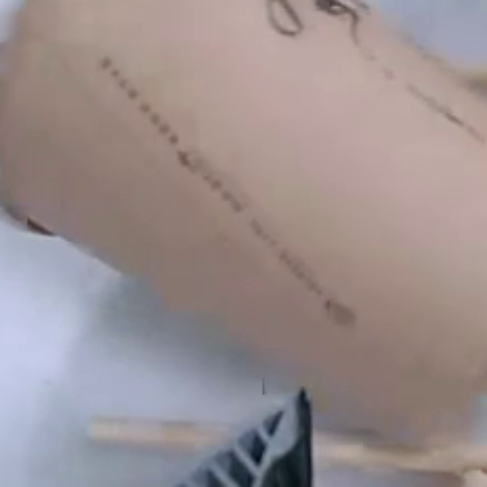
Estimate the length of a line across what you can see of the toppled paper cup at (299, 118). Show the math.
Physical size ≈ 4.9 cm
Endpoints: (182, 307), (369, 8)
Size in the image = √((369 - 182)² + (307 - 8)²) = 353 px
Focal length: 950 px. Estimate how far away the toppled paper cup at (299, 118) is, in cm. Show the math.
Depth = focal length · physical size / size in the image = 950 · 4.9 / 353 = 13.2 cm
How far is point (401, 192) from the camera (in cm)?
12.0
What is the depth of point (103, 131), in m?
0.13
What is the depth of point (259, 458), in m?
0.12
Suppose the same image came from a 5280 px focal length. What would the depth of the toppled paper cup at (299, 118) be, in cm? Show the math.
Depth = focal length · physical size / size in the image = 5280 · 4.9 / 353 = 73.3 cm
